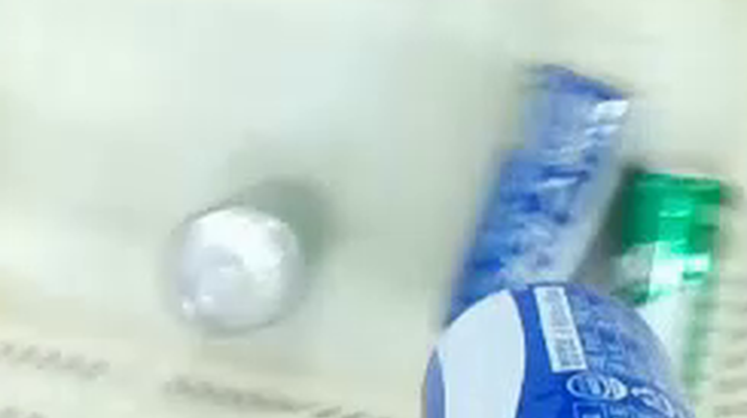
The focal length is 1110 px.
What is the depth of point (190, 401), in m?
0.46
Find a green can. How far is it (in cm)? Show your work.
Pixel: (669, 215)
Edge pixels: (614, 272), (711, 284)
Size in the image = √((711 − 614)² + (284 − 272)²) = 98 px
True size ≈ 4.6 cm
Distance = focal length × true size / size in the image = 1110 × 4.6 / 98 = 52.1 cm
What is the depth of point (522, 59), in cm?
52.0
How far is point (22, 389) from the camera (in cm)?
40.5
